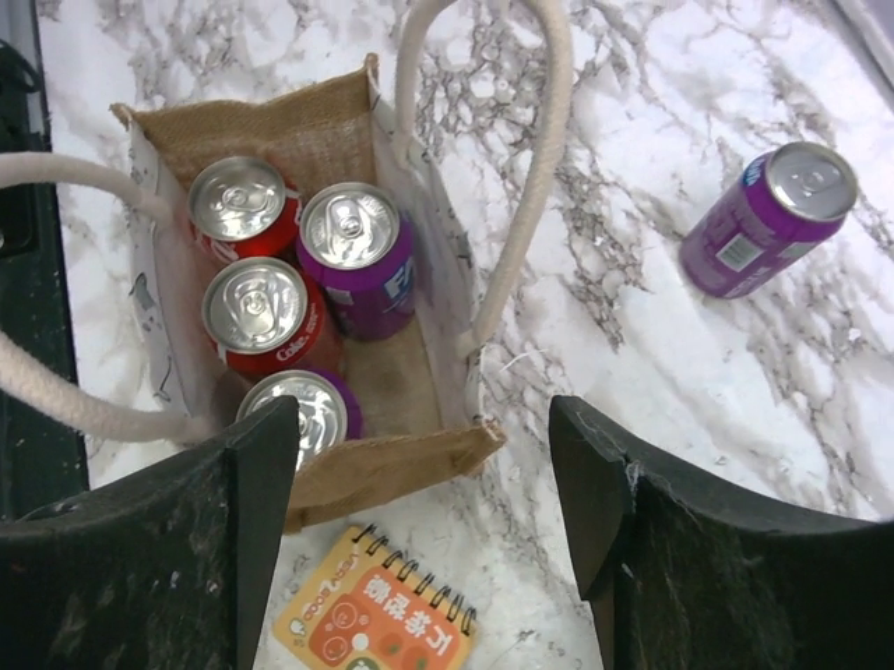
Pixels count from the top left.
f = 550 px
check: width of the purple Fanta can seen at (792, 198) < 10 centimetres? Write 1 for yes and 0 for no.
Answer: 1
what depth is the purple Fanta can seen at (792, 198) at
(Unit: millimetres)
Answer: 317 millimetres
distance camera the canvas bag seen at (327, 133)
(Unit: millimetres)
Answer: 313 millimetres
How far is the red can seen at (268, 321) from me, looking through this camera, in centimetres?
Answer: 28.2 centimetres
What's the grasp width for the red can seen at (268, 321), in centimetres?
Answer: 6.4 centimetres
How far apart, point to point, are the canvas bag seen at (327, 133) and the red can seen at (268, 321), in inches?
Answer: 4.5 inches
